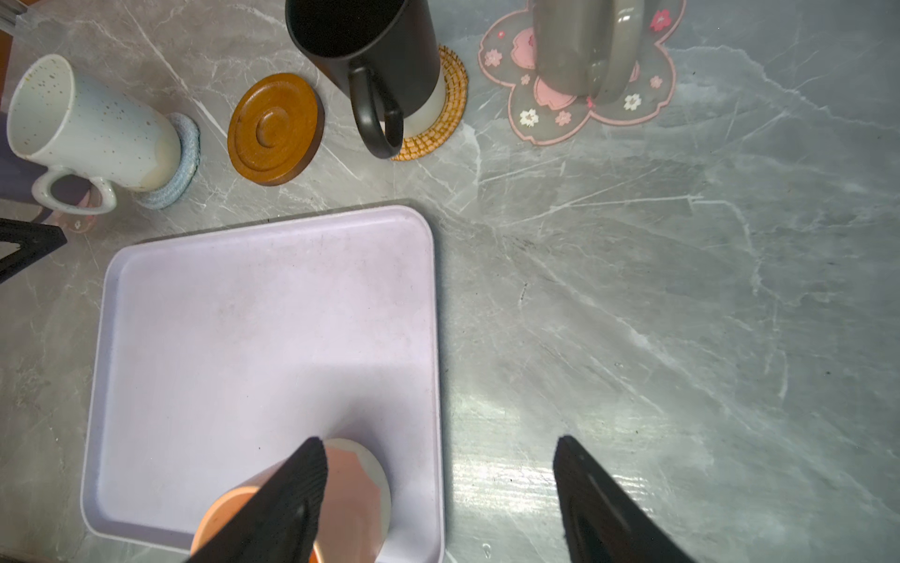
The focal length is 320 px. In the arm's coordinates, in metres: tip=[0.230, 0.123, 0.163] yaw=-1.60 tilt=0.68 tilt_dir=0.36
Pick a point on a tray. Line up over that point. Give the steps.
Tray: pixel (267, 338)
Going straight down, the gripper lands at: (495, 374)
Error right in the image ≈ -0.210 m
Error up in the image ≈ 0.024 m
Image right, in the arm's axes = (cos(yaw), sin(yaw)) = (cos(-1.60), sin(-1.60)) = (-0.029, -1.000)
Image up, in the arm's axes = (-sin(yaw), cos(yaw)) = (1.000, -0.029)
Move = error right × image right + error up × image up = -0.210 × (-0.029, -1.000) + 0.024 × (1.000, -0.029) = (0.030, 0.209) m
Target = tip + move = (0.230, 0.123) + (0.030, 0.209) = (0.260, 0.332) m
Length of the move = √(0.030² + 0.209²) = 0.211 m
Lined up already (within 0.02 m)? 0.211 ≥ 0.02, so no
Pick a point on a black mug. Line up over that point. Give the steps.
Black mug: pixel (389, 41)
Going straight down, the gripper lands at: (495, 374)
Error right in the image ≈ -0.042 m
Error up in the image ≈ 0.186 m
Image right, in the arm's axes = (cos(yaw), sin(yaw)) = (cos(-1.60), sin(-1.60)) = (-0.029, -1.000)
Image up, in the arm's axes = (-sin(yaw), cos(yaw)) = (1.000, -0.029)
Move = error right × image right + error up × image up = -0.042 × (-0.029, -1.000) + 0.186 × (1.000, -0.029) = (0.187, 0.037) m
Target = tip + move = (0.230, 0.123) + (0.187, 0.037) = (0.417, 0.160) m
Length of the move = √(0.187² + 0.037²) = 0.191 m
Lined up already (within 0.02 m)? 0.191 ≥ 0.02, so no
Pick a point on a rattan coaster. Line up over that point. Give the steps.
Rattan coaster: pixel (426, 141)
Going straight down, the gripper lands at: (495, 374)
Error right in the image ≈ -0.052 m
Error up in the image ≈ 0.182 m
Image right, in the arm's axes = (cos(yaw), sin(yaw)) = (cos(-1.60), sin(-1.60)) = (-0.029, -1.000)
Image up, in the arm's axes = (-sin(yaw), cos(yaw)) = (1.000, -0.029)
Move = error right × image right + error up × image up = -0.052 × (-0.029, -1.000) + 0.182 × (1.000, -0.029) = (0.184, 0.047) m
Target = tip + move = (0.230, 0.123) + (0.184, 0.047) = (0.414, 0.170) m
Length of the move = √(0.184² + 0.047²) = 0.190 m
Lined up already (within 0.02 m)? 0.190 ≥ 0.02, so no
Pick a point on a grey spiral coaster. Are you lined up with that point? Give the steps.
Grey spiral coaster: pixel (161, 198)
Going straight down, the gripper lands at: (495, 374)
Error right in the image ≈ -0.368 m
Error up in the image ≈ 0.169 m
Image right, in the arm's axes = (cos(yaw), sin(yaw)) = (cos(-1.60), sin(-1.60)) = (-0.029, -1.000)
Image up, in the arm's axes = (-sin(yaw), cos(yaw)) = (1.000, -0.029)
Move = error right × image right + error up × image up = -0.368 × (-0.029, -1.000) + 0.169 × (1.000, -0.029) = (0.180, 0.363) m
Target = tip + move = (0.230, 0.123) + (0.180, 0.363) = (0.410, 0.486) m
Length of the move = √(0.180² + 0.363²) = 0.405 m
Lined up (within 0.02 m)? 0.405 ≥ 0.02, so no
